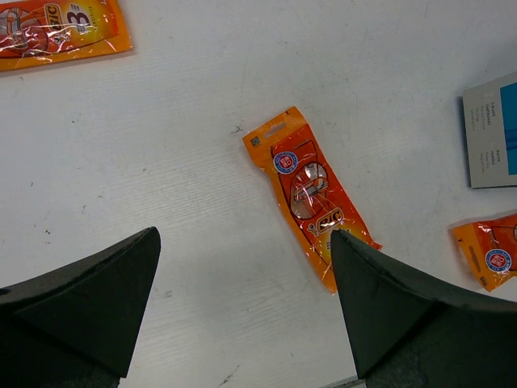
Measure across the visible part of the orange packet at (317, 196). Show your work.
Real span ≈ 6.8 cm
Endpoints: (284, 217), (339, 184)
Span in pixels = √((339 − 284)² + (217 − 184)²) = 64 px
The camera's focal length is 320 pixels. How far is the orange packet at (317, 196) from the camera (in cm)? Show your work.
Depth = focal length × real span ÷ span in pixels = 320 × 6.8 ÷ 64 = 34.0 cm
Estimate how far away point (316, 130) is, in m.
0.352
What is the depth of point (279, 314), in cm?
33.3
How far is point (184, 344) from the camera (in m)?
0.322
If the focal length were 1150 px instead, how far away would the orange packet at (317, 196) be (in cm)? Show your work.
Depth = focal length × real span ÷ span in pixels = 1150 × 6.8 ÷ 64 = 122.2 cm
